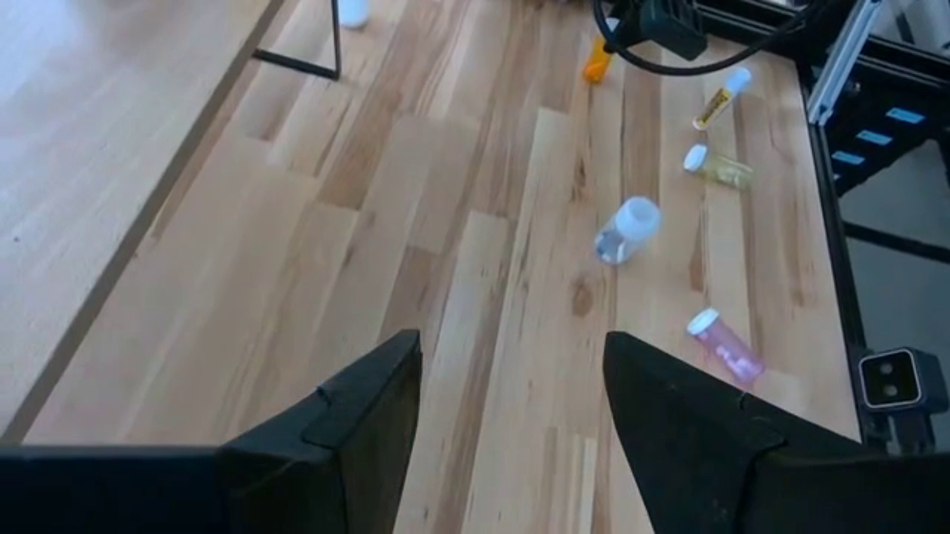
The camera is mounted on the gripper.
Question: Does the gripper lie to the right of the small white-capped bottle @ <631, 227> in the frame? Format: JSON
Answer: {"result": false}

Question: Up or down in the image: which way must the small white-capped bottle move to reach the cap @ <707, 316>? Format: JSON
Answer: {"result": "down"}

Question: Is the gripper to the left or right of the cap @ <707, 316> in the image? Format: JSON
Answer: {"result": "left"}

